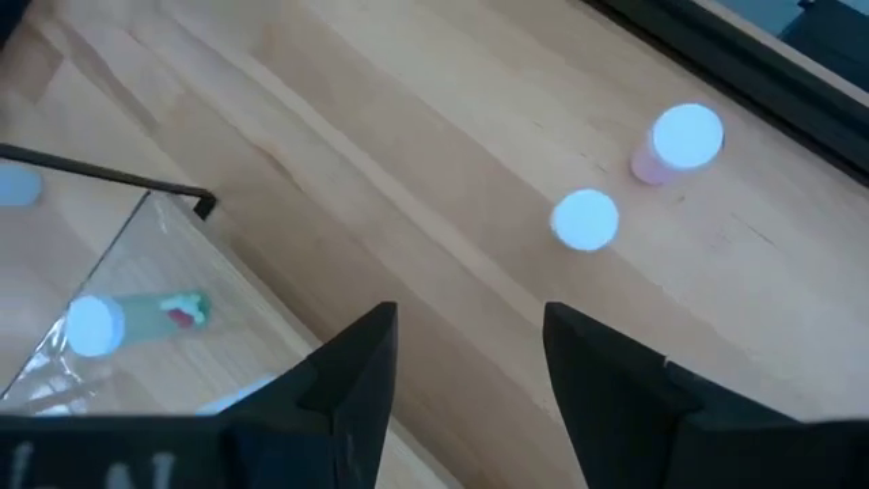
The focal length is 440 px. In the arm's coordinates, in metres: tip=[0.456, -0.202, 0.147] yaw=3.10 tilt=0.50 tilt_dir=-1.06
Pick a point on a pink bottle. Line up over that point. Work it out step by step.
Pink bottle: pixel (680, 147)
Spot straight below the gripper: (524, 288)
Gap right in the picture ≈ 0.068 m
Gap up in the picture ≈ 0.062 m
Picture right, in the arm's axes = (cos(yaw), sin(yaw)) = (cos(3.10), sin(3.10)) = (-0.999, 0.042)
Picture up, in the arm's axes = (-sin(yaw), cos(yaw)) = (-0.042, -0.999)
Move = gap right × picture right + gap up × picture up = 0.068 × (-0.999, 0.042) + 0.062 × (-0.042, -0.999) = (-0.071, -0.059) m
New position = tip + move = (0.456, -0.202) + (-0.071, -0.059) = (0.385, -0.261) m
Length of the move = √((-0.071)² + (-0.059)²) = 0.092 m
Lined up to begin with (within 0.02 m)? 0.092 ≥ 0.02, so no
